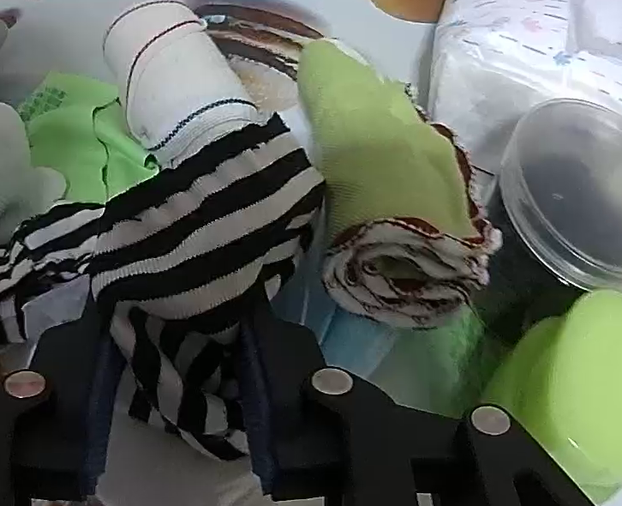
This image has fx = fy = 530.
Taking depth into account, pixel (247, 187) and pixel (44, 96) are 0.167 m apart.
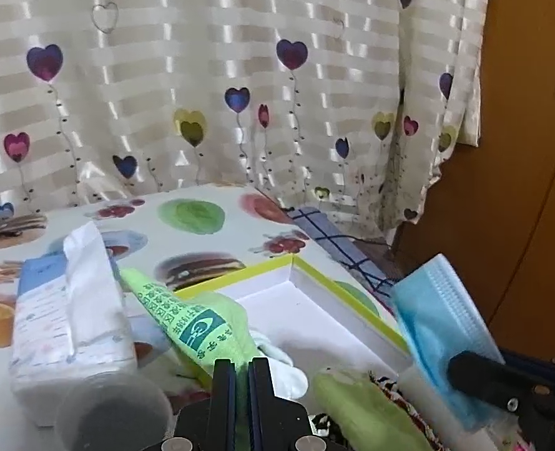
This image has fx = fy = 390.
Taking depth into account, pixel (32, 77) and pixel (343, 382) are 0.619 m apart.
